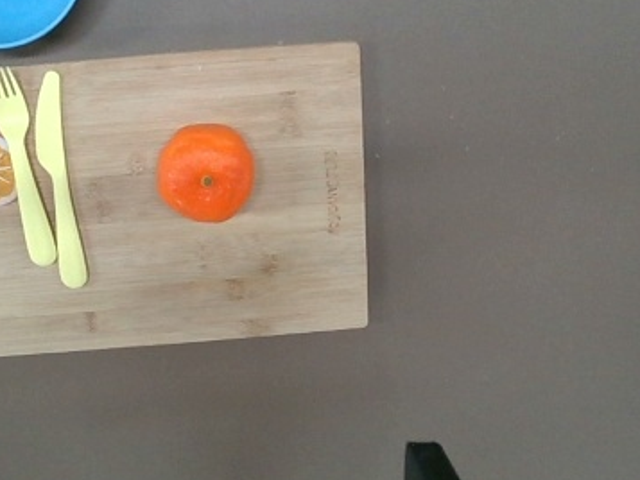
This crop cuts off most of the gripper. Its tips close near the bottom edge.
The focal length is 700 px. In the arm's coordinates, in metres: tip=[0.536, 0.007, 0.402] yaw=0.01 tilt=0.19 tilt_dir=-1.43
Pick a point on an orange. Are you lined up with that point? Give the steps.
Orange: pixel (207, 169)
Going straight down, the gripper lands at: (218, 152)
Offset right in the image ≈ -0.008 m
Offset up in the image ≈ -0.011 m
Image right, in the arm's axes = (cos(yaw), sin(yaw)) = (cos(0.01), sin(0.01)) = (1.000, 0.010)
Image up, in the arm's axes = (-sin(yaw), cos(yaw)) = (-0.010, 1.000)
Move = offset right · image right + offset up · image up = -0.008 · (1.000, 0.010) + (-0.011) · (-0.010, 1.000) = (-0.008, -0.011) m
New position = tip + move = (0.536, 0.007) + (-0.008, -0.011) = (0.528, -0.004) m
Length of the move = √((-0.008)² + (-0.011)²) = 0.014 m
Lined up (within 0.02 m)? 0.014 < 0.02, so yes
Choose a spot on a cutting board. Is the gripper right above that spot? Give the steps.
Cutting board: pixel (278, 269)
Going straight down, the gripper lands at: (218, 152)
Offset right in the image ≈ 0.046 m
Offset up in the image ≈ -0.111 m
Image right, in the arm's axes = (cos(yaw), sin(yaw)) = (cos(0.01), sin(0.01)) = (1.000, 0.010)
Image up, in the arm's axes = (-sin(yaw), cos(yaw)) = (-0.010, 1.000)
Move = offset right · image right + offset up · image up = 0.046 · (1.000, 0.010) + (-0.111) · (-0.010, 1.000) = (0.047, -0.111) m
New position = tip + move = (0.536, 0.007) + (0.047, -0.111) = (0.583, -0.104) m
Length of the move = √(0.047² + (-0.111)²) = 0.121 m
Lined up (within 0.02 m)? 0.121 ≥ 0.02, so no
